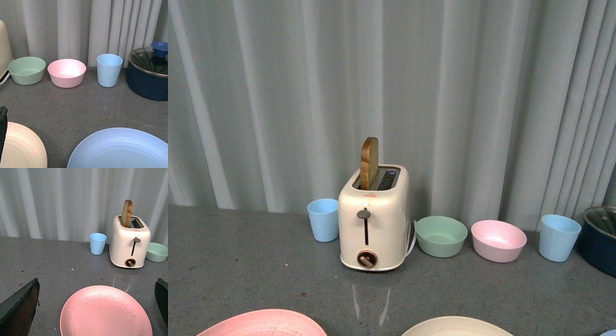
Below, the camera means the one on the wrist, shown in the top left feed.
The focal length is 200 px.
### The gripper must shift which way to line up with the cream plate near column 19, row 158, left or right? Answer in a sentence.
The cream plate near column 19, row 158 is positioned to the gripper's left.

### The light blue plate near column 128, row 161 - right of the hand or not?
yes

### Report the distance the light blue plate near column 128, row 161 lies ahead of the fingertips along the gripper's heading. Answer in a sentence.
Projected onto the approach axis, the distance from the fingertips to the light blue plate near column 128, row 161 comes to 16.7 cm.

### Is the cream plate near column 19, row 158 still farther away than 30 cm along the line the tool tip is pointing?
no

